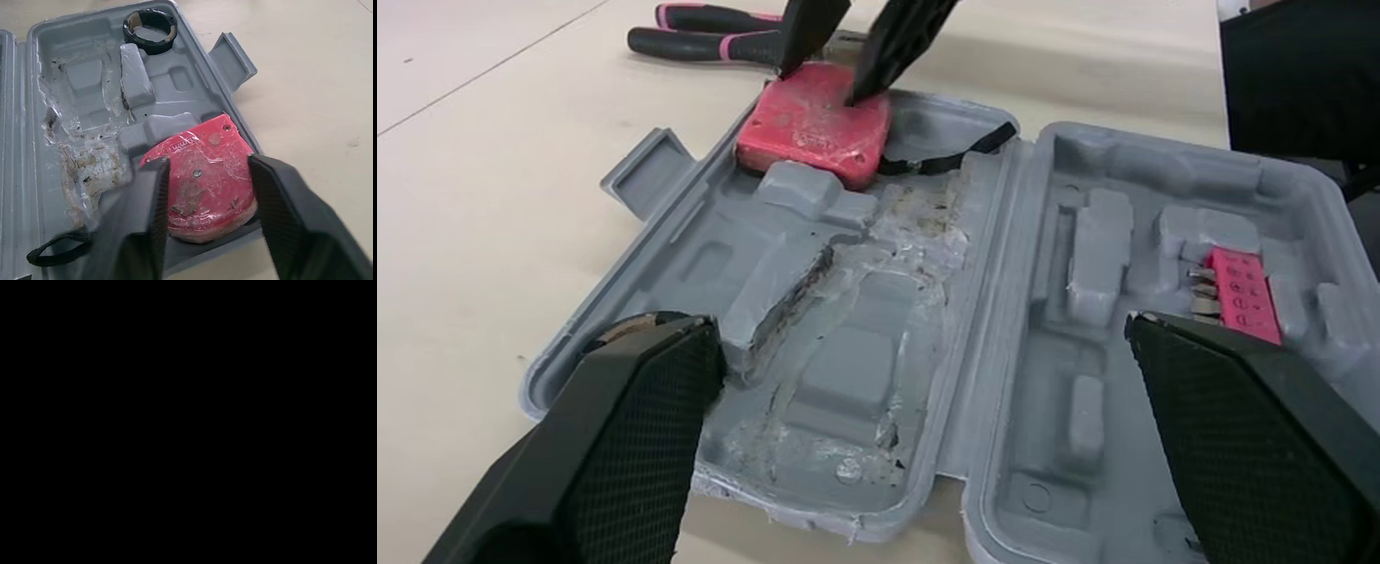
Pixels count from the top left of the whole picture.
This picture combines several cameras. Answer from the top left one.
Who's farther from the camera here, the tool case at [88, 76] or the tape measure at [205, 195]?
tool case
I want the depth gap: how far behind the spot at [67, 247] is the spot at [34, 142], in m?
0.025
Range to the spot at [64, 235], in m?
0.109
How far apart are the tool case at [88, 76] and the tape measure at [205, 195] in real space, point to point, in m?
0.131
